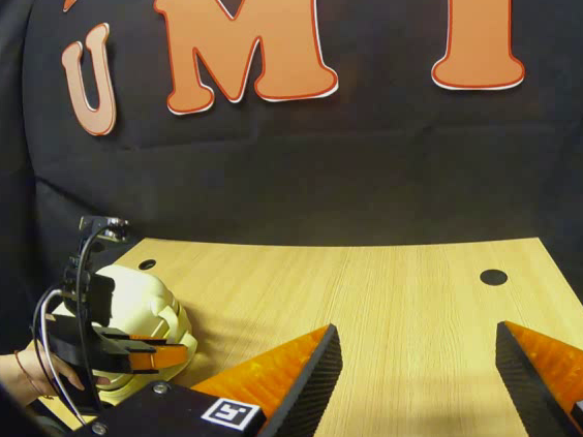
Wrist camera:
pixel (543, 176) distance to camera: 50.3 cm
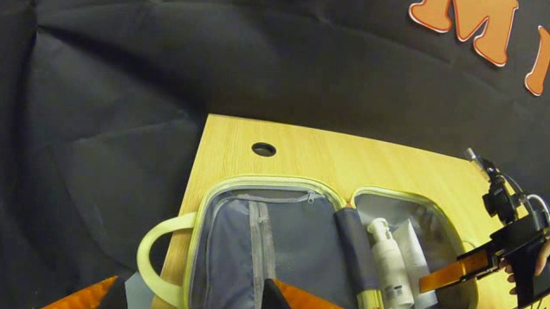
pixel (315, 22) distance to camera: 52.7 cm
